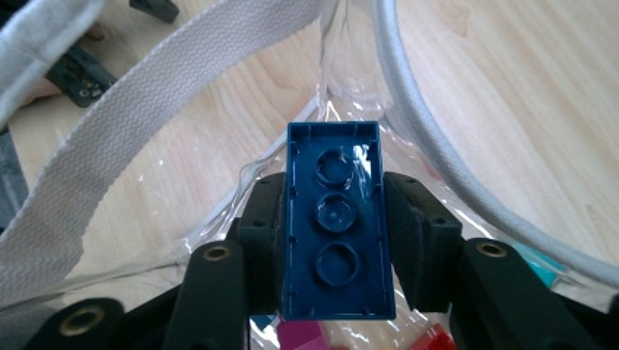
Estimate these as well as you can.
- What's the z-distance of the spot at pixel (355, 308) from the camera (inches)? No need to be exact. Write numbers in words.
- Three inches.
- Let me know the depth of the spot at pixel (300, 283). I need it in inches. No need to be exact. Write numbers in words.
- Four inches.
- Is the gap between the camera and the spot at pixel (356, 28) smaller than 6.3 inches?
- No.
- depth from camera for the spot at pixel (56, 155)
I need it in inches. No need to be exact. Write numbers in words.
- Four inches.
